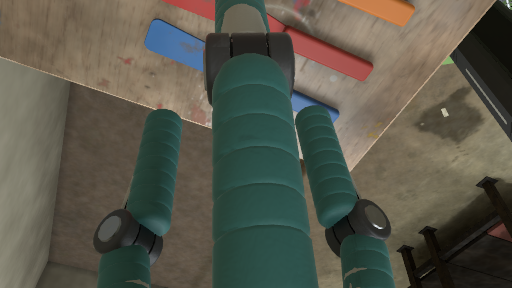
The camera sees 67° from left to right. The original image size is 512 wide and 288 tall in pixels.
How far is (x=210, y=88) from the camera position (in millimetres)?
69

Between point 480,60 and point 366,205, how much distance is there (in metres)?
0.862

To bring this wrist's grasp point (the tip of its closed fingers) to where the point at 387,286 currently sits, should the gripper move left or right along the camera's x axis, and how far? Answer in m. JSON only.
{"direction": "right", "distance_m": 0.039}

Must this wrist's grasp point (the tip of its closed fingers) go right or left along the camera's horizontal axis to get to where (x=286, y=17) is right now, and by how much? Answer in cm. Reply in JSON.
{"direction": "right", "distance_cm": 3.5}

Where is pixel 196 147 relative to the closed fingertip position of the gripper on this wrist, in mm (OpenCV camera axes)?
(-255, 29, 1558)

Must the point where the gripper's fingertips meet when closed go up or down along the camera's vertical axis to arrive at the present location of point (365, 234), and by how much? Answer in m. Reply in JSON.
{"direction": "down", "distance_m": 0.040}

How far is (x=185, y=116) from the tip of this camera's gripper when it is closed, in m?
0.345

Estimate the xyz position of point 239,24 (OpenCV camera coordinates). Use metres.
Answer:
(-0.003, -0.025, 0.081)

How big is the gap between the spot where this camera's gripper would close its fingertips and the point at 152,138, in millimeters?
32

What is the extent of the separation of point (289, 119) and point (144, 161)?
0.249 ft

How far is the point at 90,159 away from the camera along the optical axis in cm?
175.0

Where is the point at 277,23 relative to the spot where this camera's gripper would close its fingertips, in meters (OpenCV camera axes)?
(0.027, -0.106, 0.252)

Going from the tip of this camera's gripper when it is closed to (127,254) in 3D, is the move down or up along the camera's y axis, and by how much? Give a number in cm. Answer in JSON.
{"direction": "down", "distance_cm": 4.4}

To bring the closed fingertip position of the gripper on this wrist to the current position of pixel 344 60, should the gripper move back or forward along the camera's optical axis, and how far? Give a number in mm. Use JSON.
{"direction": "forward", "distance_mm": 268}

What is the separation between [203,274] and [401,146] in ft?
4.735

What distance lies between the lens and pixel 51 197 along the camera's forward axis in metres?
1.830

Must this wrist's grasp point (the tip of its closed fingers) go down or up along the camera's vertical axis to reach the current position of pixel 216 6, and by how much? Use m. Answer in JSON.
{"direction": "up", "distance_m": 0.023}

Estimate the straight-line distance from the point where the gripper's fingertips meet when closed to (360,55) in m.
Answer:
0.311

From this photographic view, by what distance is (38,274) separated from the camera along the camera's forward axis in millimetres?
2165

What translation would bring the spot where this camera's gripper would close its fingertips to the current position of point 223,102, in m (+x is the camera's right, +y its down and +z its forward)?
(0.000, 0.007, -0.069)
